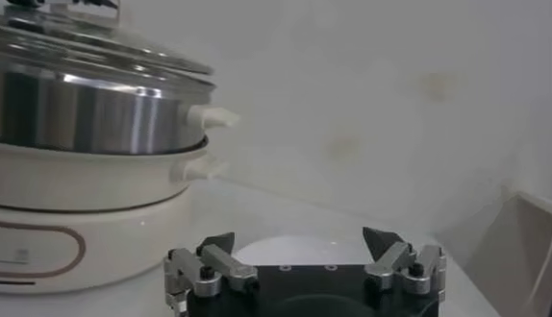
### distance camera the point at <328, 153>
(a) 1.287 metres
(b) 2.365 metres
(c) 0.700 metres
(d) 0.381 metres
c

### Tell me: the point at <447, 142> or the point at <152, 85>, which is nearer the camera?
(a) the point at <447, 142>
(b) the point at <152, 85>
b

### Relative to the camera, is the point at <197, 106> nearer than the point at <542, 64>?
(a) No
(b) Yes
b

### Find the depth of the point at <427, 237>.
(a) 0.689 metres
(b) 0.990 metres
a

